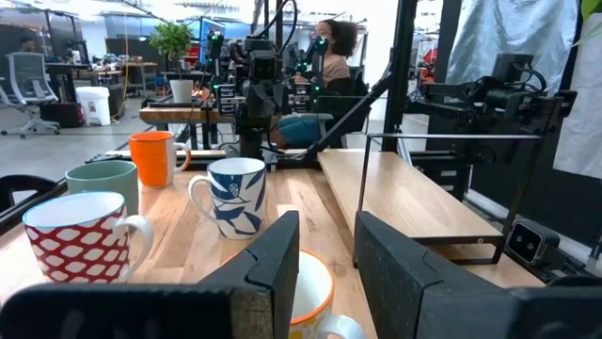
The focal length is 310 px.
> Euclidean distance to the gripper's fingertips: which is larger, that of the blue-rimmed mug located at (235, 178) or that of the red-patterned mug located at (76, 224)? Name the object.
The blue-rimmed mug
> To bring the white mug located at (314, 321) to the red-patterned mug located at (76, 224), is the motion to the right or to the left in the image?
Left
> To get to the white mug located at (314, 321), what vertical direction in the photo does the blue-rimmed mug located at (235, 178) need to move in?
Down
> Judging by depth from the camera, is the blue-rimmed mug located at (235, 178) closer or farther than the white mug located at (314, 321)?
Farther
